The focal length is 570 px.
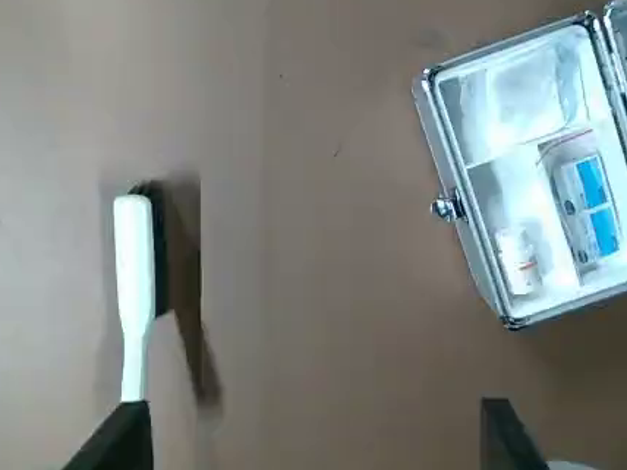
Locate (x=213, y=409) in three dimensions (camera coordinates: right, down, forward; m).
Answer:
(-0.114, 0.199, 0.669)

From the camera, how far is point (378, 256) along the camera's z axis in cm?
62.6

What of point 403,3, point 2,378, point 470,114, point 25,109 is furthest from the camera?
point 2,378

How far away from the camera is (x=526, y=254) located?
0.51 meters

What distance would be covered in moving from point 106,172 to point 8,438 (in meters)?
0.34

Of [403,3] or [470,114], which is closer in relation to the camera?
[470,114]

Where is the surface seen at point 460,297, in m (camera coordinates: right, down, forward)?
(0.164, 0.070, 0.627)

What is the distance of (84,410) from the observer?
2.229 ft

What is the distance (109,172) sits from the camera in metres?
0.63

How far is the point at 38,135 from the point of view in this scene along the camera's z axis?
24.72 inches

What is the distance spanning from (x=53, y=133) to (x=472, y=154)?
1.458 feet

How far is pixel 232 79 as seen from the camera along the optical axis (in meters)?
0.60

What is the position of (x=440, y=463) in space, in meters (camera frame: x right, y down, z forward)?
(0.148, 0.265, 0.662)

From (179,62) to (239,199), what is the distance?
0.16 m

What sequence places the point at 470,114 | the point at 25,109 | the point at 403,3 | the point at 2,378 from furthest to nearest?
the point at 2,378, the point at 25,109, the point at 403,3, the point at 470,114

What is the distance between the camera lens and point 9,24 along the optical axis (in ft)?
2.00

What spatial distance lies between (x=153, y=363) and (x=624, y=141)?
1.784 ft

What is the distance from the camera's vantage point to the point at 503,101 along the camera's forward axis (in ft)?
1.60

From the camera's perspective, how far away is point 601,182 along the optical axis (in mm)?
509

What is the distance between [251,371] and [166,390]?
101 millimetres

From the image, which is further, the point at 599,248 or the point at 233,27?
the point at 233,27

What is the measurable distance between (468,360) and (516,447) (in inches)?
21.71

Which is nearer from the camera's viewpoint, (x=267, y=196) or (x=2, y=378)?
(x=267, y=196)
